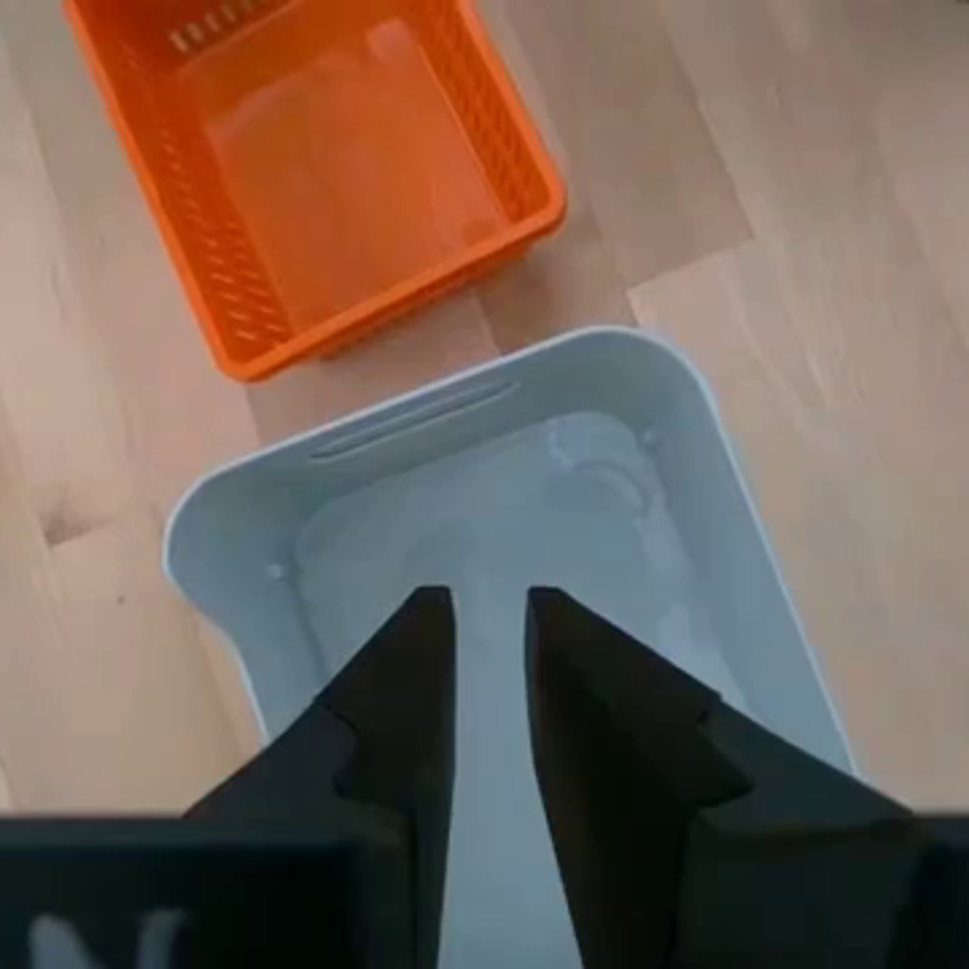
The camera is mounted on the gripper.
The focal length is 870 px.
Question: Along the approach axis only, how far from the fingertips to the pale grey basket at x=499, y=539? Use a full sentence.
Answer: Only counting the approach direction, the pale grey basket at x=499, y=539 is forward of the fingertip plane by 17.0 centimetres.

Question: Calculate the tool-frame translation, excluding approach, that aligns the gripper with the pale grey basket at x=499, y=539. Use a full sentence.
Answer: Move the gripper 1.5 centimetres to the right and 6.3 centimetres down.

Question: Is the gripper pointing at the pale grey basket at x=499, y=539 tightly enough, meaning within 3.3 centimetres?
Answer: No.

